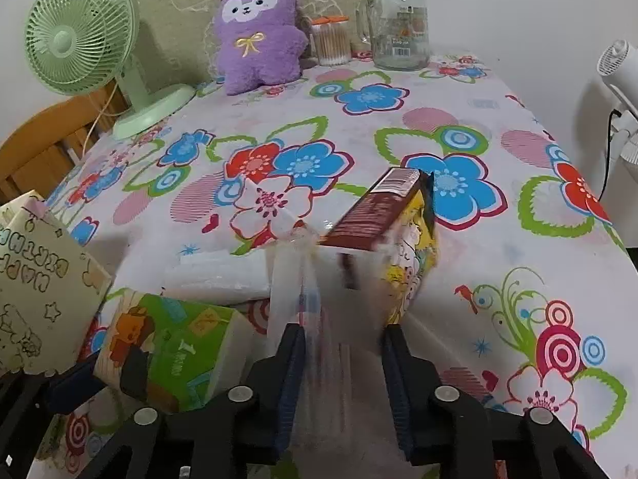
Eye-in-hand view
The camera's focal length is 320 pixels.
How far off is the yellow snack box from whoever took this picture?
4.0 inches
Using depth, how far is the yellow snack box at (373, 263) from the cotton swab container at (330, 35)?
17.1 inches
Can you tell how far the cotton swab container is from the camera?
15.2 inches
